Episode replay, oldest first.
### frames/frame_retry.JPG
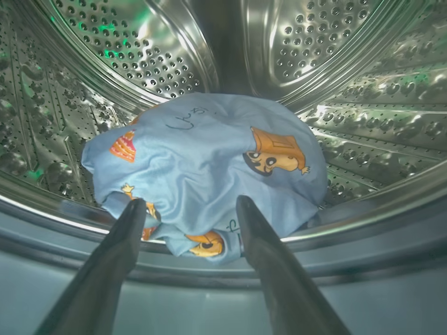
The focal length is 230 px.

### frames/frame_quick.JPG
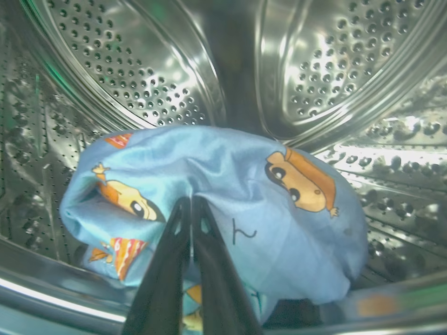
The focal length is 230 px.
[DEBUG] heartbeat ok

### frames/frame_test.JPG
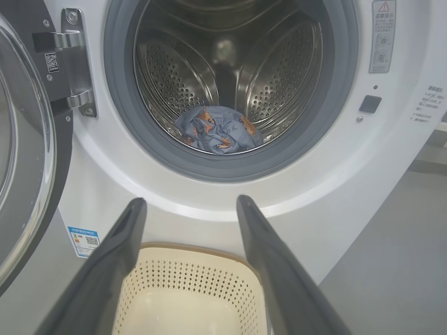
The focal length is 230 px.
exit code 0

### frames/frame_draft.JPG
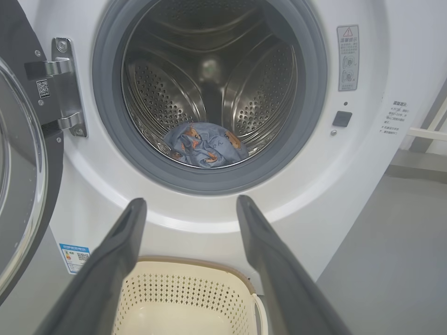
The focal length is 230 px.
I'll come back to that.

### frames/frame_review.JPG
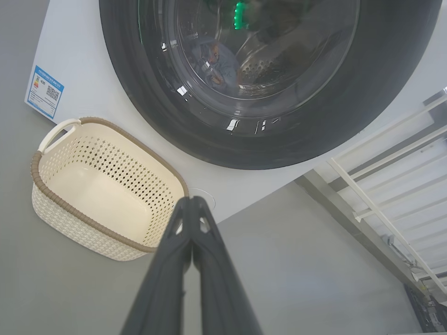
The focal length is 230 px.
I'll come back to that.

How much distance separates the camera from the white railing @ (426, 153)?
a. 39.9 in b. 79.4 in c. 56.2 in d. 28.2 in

c

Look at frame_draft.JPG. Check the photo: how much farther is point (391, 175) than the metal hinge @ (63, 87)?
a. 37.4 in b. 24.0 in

a

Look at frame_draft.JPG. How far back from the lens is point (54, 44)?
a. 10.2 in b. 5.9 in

a

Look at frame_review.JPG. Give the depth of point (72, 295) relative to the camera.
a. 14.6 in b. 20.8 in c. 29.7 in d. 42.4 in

a

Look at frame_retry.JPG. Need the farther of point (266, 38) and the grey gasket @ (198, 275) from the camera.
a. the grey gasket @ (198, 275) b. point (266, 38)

b

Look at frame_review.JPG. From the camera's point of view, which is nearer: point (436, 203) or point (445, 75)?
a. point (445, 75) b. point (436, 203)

a

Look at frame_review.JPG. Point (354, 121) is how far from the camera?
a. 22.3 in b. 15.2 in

b

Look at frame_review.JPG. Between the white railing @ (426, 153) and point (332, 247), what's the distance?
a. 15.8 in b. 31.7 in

b

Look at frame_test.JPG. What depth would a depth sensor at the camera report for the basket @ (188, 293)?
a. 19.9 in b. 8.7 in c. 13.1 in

a

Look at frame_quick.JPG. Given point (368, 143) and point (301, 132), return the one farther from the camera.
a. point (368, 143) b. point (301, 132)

b

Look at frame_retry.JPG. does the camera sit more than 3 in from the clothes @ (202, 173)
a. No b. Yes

b

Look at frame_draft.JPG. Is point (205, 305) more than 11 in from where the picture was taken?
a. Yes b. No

a

